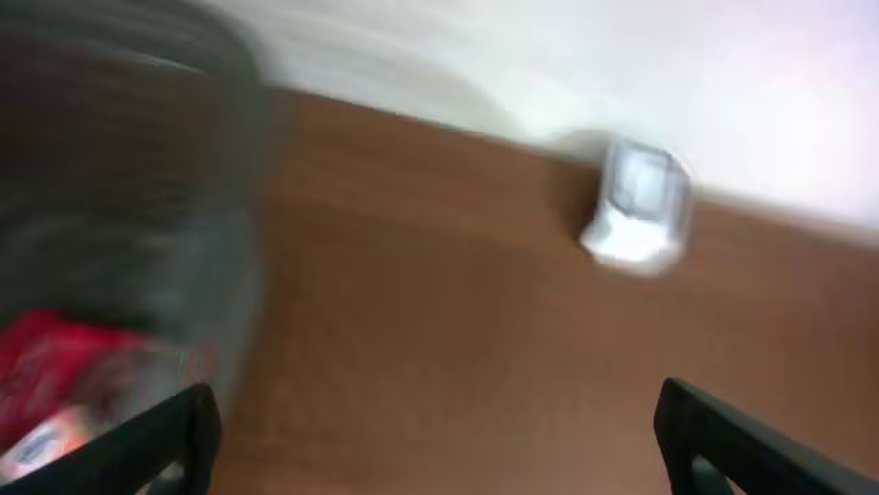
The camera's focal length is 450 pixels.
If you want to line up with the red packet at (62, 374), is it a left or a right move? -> Left.
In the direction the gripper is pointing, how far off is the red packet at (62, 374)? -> ~20.3 centimeters.
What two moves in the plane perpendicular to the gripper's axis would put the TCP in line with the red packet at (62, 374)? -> Left by 30.4 centimeters, then down by 17.5 centimeters.
